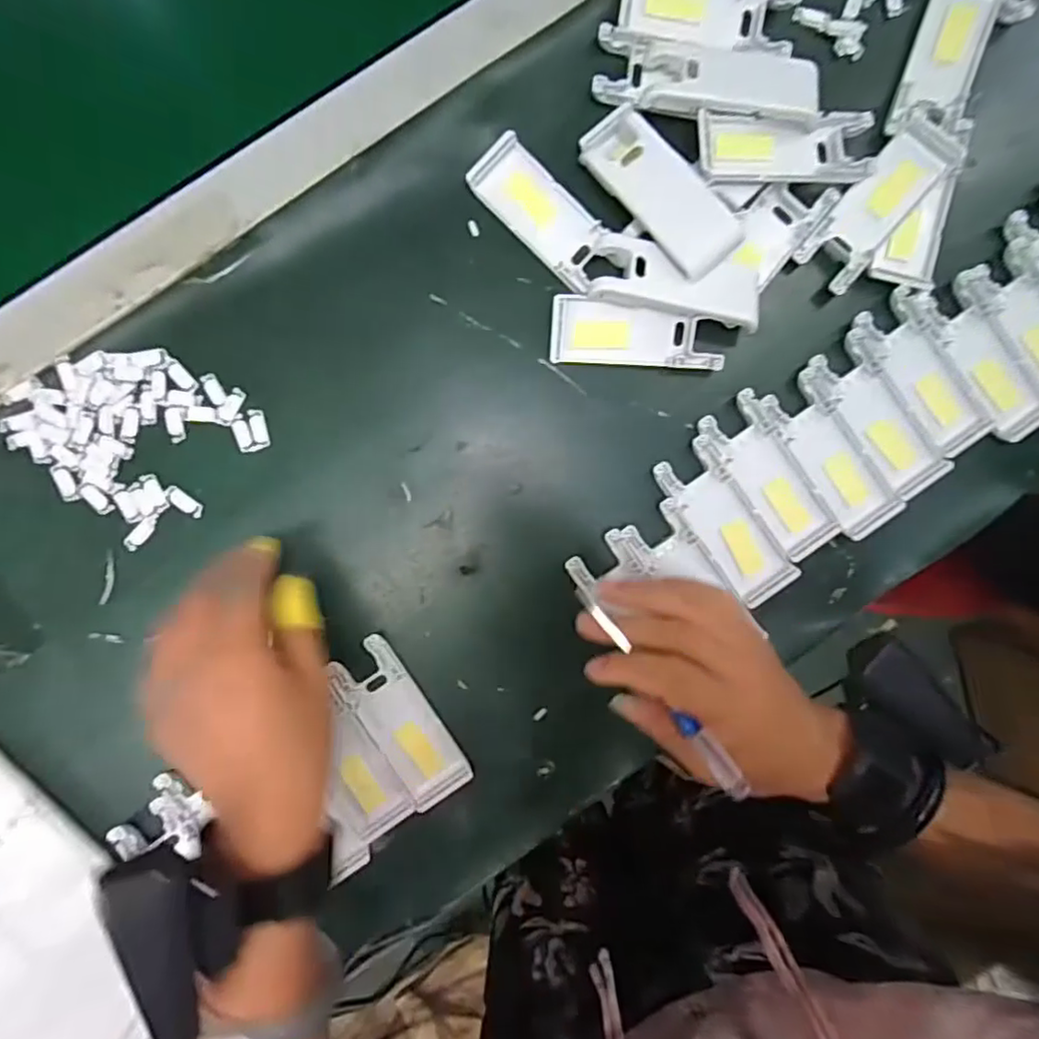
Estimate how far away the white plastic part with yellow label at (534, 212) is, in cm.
37.1
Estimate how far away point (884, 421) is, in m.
0.38
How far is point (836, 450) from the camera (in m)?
0.38
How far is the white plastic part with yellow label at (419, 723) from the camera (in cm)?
37.2
